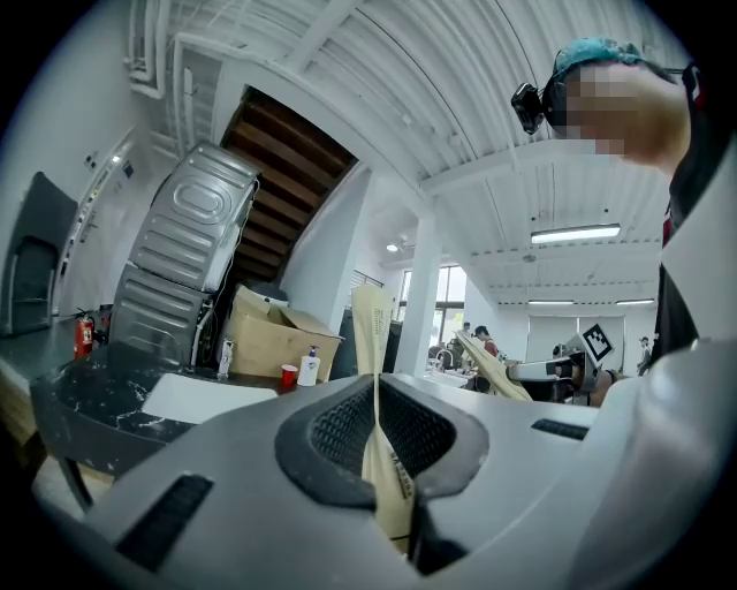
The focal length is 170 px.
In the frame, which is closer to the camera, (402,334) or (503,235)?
(402,334)

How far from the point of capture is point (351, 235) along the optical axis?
1.38m

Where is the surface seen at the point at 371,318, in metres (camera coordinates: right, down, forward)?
(0.001, 0.021, 0.138)

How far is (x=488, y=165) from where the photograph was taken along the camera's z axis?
120.8 cm

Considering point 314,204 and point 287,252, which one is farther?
point 287,252

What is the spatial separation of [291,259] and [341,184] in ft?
4.34

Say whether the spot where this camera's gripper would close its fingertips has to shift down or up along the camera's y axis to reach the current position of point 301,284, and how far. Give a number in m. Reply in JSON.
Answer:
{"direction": "up", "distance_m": 0.146}

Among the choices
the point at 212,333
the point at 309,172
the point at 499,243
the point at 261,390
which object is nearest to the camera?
the point at 261,390

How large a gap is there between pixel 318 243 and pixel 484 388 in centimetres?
307.0

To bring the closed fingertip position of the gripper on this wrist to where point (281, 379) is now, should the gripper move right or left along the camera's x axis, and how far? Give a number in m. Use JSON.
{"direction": "left", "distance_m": 0.442}

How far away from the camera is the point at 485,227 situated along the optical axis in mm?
2222

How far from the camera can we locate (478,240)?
2559 millimetres

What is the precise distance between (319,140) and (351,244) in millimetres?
1140

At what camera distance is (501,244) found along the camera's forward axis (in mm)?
2469

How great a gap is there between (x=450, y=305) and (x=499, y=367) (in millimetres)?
5682

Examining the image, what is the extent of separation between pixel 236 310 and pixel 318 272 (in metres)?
0.95

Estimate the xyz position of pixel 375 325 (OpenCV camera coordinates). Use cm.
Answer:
(0.4, 2.6, 13.5)

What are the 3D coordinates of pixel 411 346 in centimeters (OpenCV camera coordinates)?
(40.0, 52.8, 163.5)

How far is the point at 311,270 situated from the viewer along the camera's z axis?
5.783 ft

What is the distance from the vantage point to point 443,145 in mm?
1283

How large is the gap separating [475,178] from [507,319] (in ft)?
17.88

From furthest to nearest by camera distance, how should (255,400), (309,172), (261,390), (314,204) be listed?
(314,204), (309,172), (261,390), (255,400)

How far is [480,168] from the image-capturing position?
49.77 inches

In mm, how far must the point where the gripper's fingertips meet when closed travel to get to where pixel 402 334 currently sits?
1716

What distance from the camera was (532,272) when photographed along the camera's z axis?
2.86m

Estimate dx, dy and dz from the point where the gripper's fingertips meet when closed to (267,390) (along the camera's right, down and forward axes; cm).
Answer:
(-43.9, 35.6, 50.0)

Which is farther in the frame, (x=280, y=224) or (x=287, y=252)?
(x=287, y=252)
